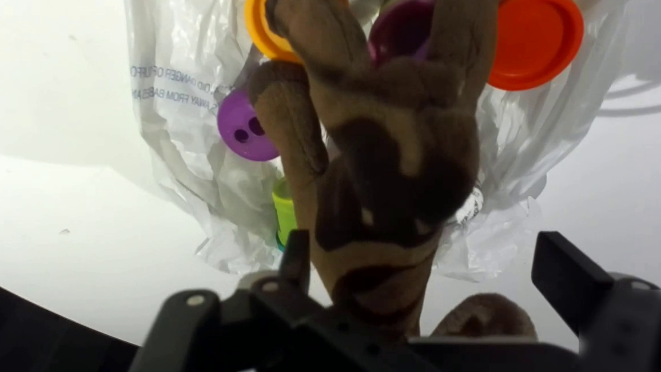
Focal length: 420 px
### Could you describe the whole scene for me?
A brown hand-like shape, possibly gloved, with dark shadows across it reaches over a crinkled clear plastic bag on a white surface. Around it are colorful round items in orange, red-orange and purple, plus something yellow-green. Dark gripper parts show along the bottom of the view.

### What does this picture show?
It shows a close view from above of a brown hand-like shape over a plastic bag with brightly colored round items, with black gripper parts in the foreground.

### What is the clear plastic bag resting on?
The clear plastic bag is resting on a white surface.

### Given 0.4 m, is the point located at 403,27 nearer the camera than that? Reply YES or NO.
YES.

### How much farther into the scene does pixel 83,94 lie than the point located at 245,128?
My estimate is 0.070 m.

